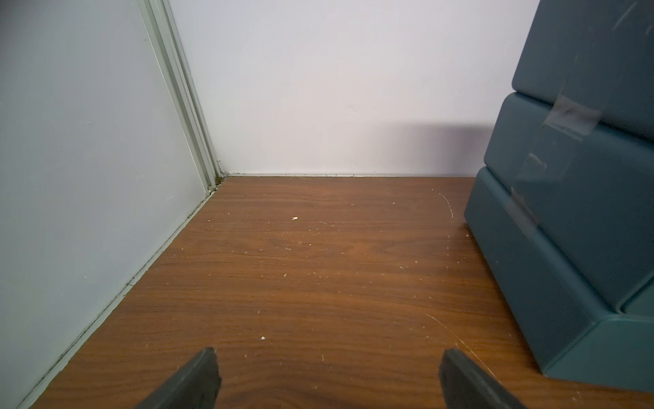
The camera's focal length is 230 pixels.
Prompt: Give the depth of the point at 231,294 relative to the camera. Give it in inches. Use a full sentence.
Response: The distance from the camera to the point at 231,294 is 9.8 in.

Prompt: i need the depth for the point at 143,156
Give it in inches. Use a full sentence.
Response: From the viewpoint of this photo, the point at 143,156 is 13.3 in away.

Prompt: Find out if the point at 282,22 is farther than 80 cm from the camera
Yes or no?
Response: no

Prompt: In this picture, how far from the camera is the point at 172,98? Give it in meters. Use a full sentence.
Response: The point at 172,98 appears at a camera distance of 0.384 m.

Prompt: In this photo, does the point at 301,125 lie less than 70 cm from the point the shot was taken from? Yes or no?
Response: yes

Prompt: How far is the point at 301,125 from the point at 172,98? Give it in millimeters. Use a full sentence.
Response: In the real scene, the point at 301,125 and the point at 172,98 are separated by 220 mm, point to point.

